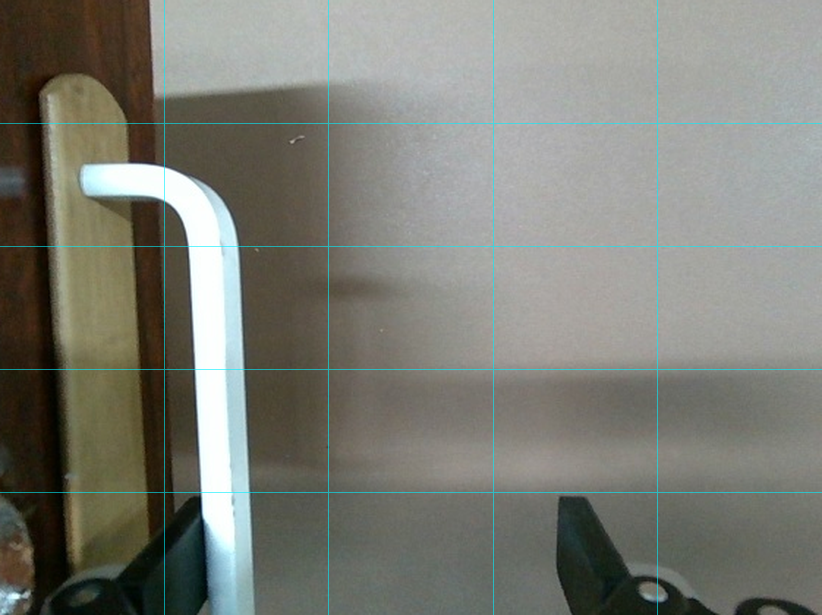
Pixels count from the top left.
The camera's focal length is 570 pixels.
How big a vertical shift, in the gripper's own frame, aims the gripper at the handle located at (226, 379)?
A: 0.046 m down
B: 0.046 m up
B

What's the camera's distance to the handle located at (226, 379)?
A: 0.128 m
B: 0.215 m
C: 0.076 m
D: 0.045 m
A

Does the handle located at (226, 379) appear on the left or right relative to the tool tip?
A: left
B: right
A

